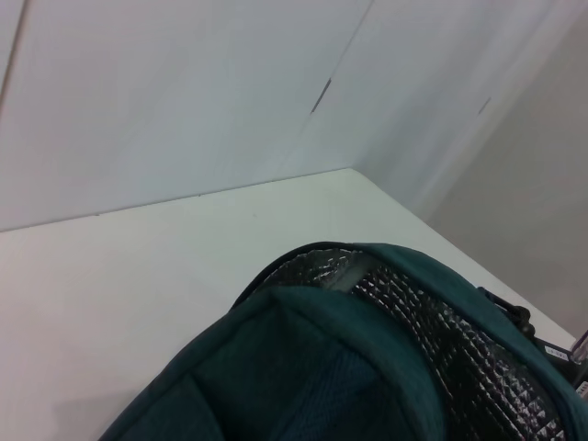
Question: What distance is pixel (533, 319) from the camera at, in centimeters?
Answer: 77.5 centimeters.

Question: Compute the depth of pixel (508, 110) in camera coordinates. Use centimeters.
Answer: 162.7 centimeters.

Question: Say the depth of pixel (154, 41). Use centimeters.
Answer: 40.3 centimeters.

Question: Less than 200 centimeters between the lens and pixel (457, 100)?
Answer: Yes.

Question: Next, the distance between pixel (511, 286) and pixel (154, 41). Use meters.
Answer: 1.630 meters.

